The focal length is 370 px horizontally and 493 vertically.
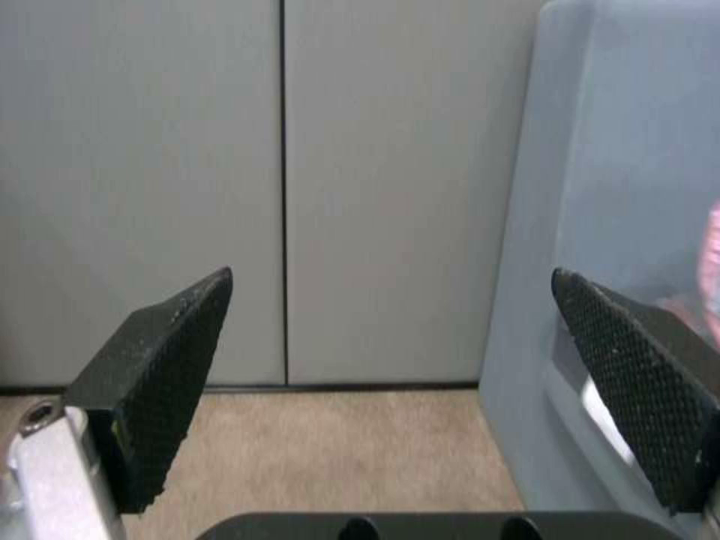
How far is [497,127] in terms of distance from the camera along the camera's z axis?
699 millimetres

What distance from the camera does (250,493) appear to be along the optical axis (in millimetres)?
626

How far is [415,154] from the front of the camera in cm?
69.9

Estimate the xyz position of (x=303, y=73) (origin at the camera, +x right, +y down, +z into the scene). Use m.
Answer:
(-0.100, -0.252, 0.628)

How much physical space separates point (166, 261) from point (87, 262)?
142 millimetres

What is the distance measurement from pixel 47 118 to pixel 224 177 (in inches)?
11.22

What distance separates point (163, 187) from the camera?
65.9cm

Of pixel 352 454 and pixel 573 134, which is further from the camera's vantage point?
pixel 352 454

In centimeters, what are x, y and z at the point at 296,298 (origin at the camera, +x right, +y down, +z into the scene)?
(-13.6, 4.9, 76.7)

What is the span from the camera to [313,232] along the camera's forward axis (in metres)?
0.72

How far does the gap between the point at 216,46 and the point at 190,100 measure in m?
0.08

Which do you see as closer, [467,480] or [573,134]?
[573,134]

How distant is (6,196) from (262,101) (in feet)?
1.52

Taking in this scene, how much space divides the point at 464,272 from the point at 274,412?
0.47 metres

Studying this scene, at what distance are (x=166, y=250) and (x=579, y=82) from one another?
730mm

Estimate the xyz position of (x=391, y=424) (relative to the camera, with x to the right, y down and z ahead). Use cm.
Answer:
(6.5, 25.7, 79.9)

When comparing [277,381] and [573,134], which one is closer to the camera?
[573,134]

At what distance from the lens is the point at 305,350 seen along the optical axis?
32.01 inches

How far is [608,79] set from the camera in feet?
1.66

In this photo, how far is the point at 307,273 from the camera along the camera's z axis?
2.468 feet

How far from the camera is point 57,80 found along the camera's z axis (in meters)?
0.58
